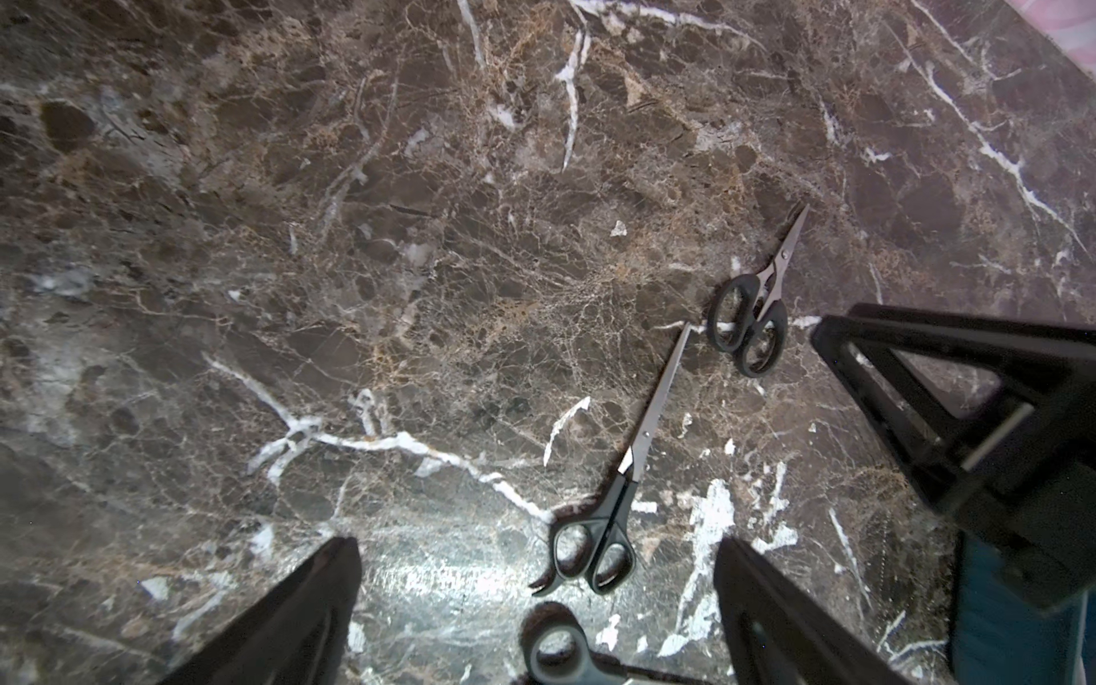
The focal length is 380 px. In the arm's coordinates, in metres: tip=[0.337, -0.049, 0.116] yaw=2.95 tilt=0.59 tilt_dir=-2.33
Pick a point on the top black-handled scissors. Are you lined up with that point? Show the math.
Top black-handled scissors: pixel (740, 338)
Where the gripper would land: (466, 452)
Error right in the image ≈ 0.164 m
Error up in the image ≈ 0.054 m
Image right, in the arm's axes = (cos(yaw), sin(yaw)) = (cos(2.95), sin(2.95)) = (-0.982, 0.190)
Image up, in the arm's axes = (-sin(yaw), cos(yaw)) = (-0.190, -0.982)
Move = error right · image right + error up · image up = 0.164 · (-0.982, 0.190) + 0.054 · (-0.190, -0.982) = (-0.171, -0.022) m
Target = tip + move = (0.337, -0.049) + (-0.171, -0.022) = (0.166, -0.071) m
Length of the move = √((-0.171)² + (-0.022)²) = 0.172 m
Lined up (within 0.02 m)? 0.172 ≥ 0.02, so no
